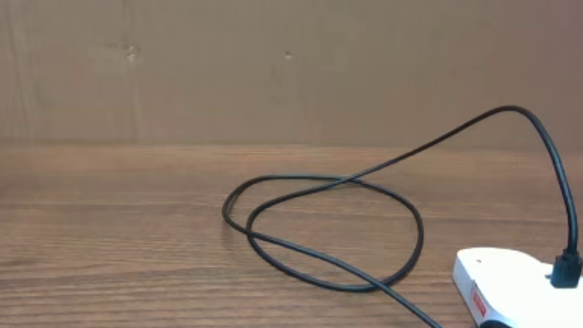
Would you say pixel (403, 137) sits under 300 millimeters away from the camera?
Nope.
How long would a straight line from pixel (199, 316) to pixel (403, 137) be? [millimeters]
It comes to 383 millimeters.
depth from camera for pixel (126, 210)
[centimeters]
The camera is 47.6 centimeters from pixel (126, 210).
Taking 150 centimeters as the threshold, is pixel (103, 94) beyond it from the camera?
Nope.
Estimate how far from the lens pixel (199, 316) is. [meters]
0.351 meters, roughly.
